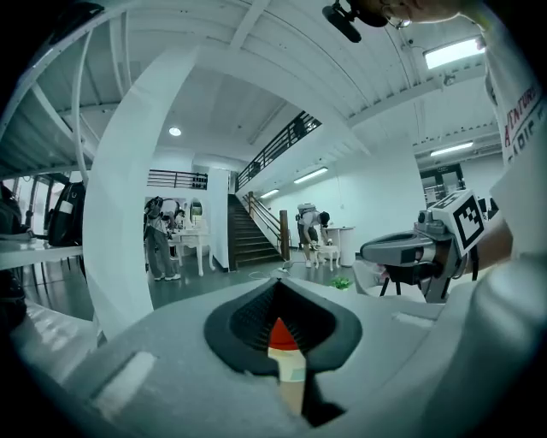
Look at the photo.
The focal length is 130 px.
What depth does the camera see point x=305, y=114 at? Give it in centimetres. Tell me briefly.
Answer:
Point x=305, y=114 appears at a camera distance of 302 cm.
I'd like the distance from the camera to the dark staircase at x=254, y=242. Give it in centimetres. Answer in a sentence.
Answer:
The camera sees the dark staircase at x=254, y=242 at a depth of 348 cm.
Point x=270, y=179 — depth? Give it in centimetres. Tell me briefly.
Answer:
The scene depth at point x=270, y=179 is 431 cm.
Which is closer to where the photo was taken from, point x=261, y=97 or point x=244, y=138? Answer in a sentence.
Answer:
Looking at point x=261, y=97 and point x=244, y=138, the camera sits closer to point x=261, y=97.
the depth at point x=348, y=269? Give it in centimetres. Answer in a sentence.
Answer:
From where the picture was taken, point x=348, y=269 is about 213 cm away.
Tell me by how much point x=201, y=145 is farther from the camera than point x=233, y=257. Give it in centimetres. Answer in a sentence.
Answer:
The camera's distance to point x=201, y=145 is greater than its distance to point x=233, y=257 by 300 cm.
In three-dimensional space, how far apart are the dark staircase at x=254, y=242 and point x=201, y=145? Give it in centimetres. Answer in a sentence.
Answer:
Between the dark staircase at x=254, y=242 and point x=201, y=145, the distance is 557 cm.
